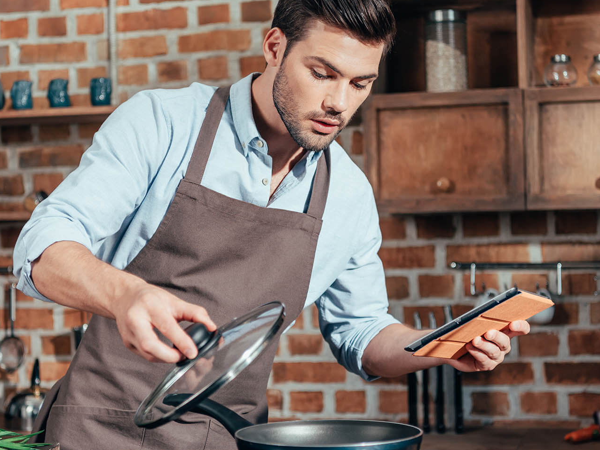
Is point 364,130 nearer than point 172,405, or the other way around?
point 172,405

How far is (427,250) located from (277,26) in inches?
50.7

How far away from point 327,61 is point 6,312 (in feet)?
6.07

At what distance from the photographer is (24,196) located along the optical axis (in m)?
2.79

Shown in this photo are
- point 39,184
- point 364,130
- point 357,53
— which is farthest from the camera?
point 39,184

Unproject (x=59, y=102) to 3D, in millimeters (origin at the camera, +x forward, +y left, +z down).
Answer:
(2591, 738, -376)

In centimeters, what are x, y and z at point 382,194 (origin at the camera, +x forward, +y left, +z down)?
(234, -22, -8)

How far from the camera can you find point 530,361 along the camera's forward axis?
256cm

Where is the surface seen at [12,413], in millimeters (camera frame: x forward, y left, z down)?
(2615, 893, 584)

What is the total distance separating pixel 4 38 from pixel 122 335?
2.17m

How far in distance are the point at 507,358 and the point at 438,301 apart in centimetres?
26

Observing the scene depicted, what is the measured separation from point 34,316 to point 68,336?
136mm

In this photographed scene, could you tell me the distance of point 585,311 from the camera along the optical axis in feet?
8.35

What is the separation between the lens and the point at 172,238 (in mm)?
1421

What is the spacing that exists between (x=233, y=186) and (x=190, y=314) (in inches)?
24.5

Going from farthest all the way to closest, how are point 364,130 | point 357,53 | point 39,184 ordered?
1. point 39,184
2. point 364,130
3. point 357,53

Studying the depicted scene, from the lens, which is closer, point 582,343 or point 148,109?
point 148,109

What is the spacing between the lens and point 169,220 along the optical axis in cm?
141

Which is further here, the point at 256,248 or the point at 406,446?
the point at 256,248

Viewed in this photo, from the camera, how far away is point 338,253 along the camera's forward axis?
5.25 ft

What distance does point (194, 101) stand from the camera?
4.92 ft

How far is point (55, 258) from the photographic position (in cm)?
104

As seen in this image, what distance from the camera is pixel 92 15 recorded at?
9.00 feet
